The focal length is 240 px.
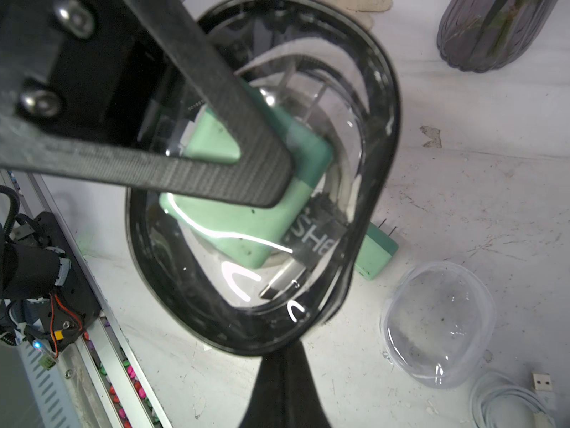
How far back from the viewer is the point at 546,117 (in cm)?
28.0

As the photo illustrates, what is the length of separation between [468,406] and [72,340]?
0.451 m

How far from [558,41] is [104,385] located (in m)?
0.690

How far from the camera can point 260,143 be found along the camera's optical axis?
6.4cm

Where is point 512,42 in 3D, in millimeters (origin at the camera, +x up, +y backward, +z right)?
(184, -276, 263)

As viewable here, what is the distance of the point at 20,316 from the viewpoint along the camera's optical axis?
338 millimetres

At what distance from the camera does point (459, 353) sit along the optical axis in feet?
0.769

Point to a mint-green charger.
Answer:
[240, 225]

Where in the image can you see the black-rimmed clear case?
[381, 155]

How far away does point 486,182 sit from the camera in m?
0.273

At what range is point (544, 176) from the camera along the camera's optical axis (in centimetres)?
26.3

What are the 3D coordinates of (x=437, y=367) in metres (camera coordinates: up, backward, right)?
(-0.136, -0.235, 0.146)

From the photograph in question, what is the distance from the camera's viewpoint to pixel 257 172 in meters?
0.065

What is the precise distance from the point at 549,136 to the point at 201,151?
38.7cm

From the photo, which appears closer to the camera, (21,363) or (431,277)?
(431,277)

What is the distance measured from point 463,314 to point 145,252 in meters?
0.286

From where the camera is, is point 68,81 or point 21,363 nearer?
point 68,81

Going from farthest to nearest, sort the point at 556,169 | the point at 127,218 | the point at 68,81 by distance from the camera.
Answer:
the point at 556,169 → the point at 127,218 → the point at 68,81

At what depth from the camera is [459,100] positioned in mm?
305
